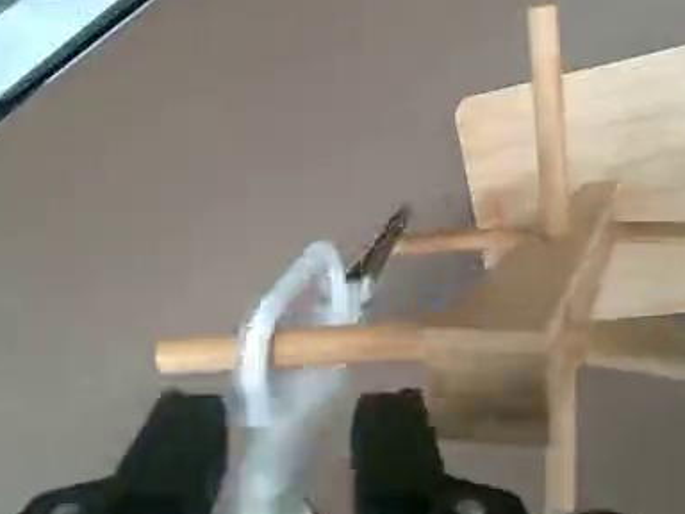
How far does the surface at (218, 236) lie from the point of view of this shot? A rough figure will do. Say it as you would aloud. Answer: Five hundred seventy-four millimetres
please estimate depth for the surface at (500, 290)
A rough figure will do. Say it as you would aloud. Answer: One hundred seventy-nine millimetres
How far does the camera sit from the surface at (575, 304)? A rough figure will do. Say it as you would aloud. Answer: One hundred seventy-six millimetres
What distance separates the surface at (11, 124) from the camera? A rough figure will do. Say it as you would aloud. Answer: Six hundred fifty-three millimetres
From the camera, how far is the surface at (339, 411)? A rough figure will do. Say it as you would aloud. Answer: Five hundred fifty-five millimetres
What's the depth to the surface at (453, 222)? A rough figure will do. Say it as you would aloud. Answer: Four hundred eighty-eight millimetres
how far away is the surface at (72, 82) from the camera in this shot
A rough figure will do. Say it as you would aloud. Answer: Six hundred thirteen millimetres
